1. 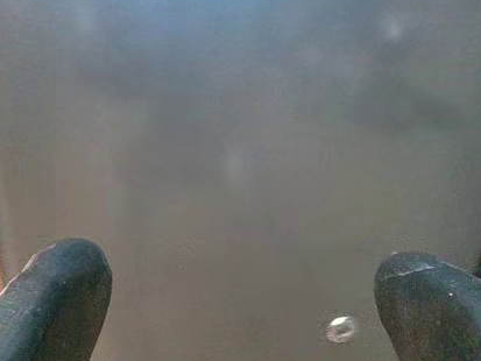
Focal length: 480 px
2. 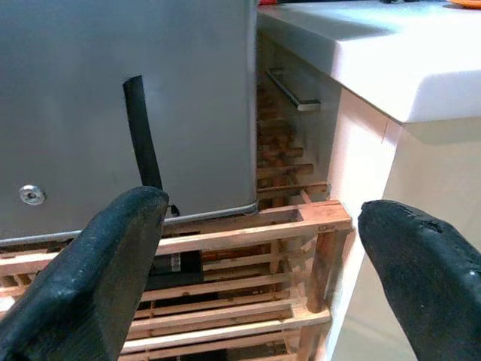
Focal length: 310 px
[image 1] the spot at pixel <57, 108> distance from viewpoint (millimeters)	213
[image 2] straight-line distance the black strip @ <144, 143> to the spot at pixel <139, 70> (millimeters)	58
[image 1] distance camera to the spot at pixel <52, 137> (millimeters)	217
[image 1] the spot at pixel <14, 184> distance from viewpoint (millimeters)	222
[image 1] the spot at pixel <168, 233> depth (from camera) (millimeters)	247
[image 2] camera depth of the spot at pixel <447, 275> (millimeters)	62
